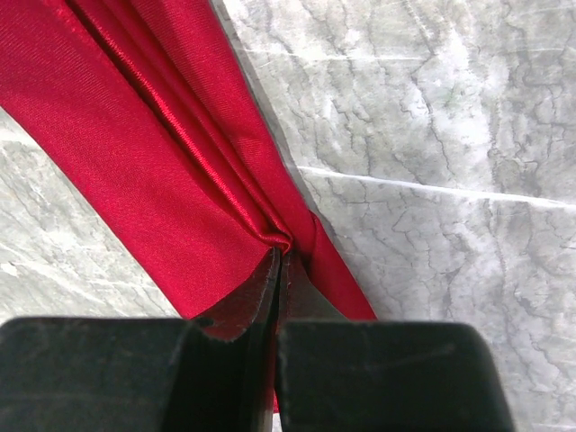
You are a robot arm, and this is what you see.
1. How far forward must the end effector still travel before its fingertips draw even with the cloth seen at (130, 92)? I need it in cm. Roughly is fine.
3 centimetres.
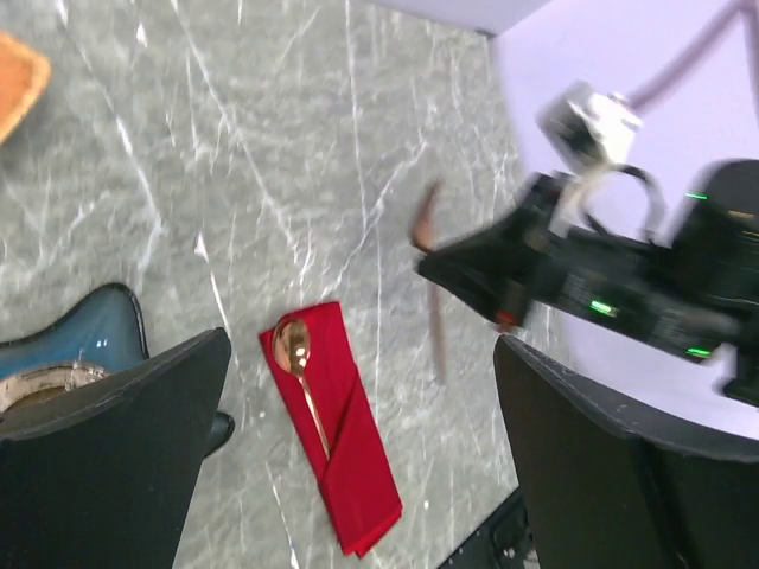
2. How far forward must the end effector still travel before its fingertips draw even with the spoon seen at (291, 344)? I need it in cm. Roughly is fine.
15 centimetres.
